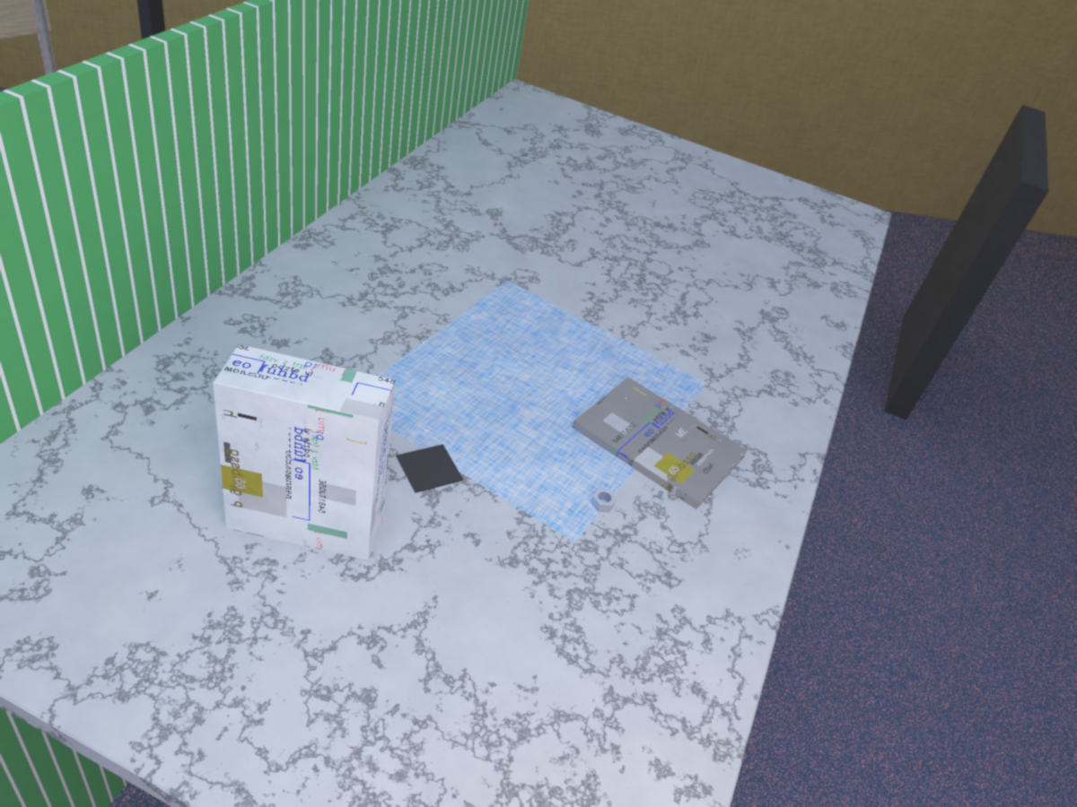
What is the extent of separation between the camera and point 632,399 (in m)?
1.23

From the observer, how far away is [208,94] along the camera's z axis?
108.4cm

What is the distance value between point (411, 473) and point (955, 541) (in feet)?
6.35

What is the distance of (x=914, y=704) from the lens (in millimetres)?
2046

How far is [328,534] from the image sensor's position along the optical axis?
0.95 m

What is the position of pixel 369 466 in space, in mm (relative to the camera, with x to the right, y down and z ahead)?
(-165, 62, 870)

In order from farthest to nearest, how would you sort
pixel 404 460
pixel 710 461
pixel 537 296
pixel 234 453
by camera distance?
pixel 537 296, pixel 710 461, pixel 404 460, pixel 234 453

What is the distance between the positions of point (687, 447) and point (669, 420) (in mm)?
53

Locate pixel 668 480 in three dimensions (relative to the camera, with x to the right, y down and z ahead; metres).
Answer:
(0.163, 0.097, 1.122)

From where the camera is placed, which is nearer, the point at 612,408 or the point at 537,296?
the point at 612,408

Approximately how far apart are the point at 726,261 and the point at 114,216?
3.230 ft

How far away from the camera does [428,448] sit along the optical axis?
3.617ft

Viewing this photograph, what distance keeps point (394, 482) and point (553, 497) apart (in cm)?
19.2

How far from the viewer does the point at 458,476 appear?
1077 millimetres

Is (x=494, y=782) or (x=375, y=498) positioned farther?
(x=375, y=498)

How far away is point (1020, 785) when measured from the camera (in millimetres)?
1939

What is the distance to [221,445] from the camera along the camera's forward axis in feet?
2.89
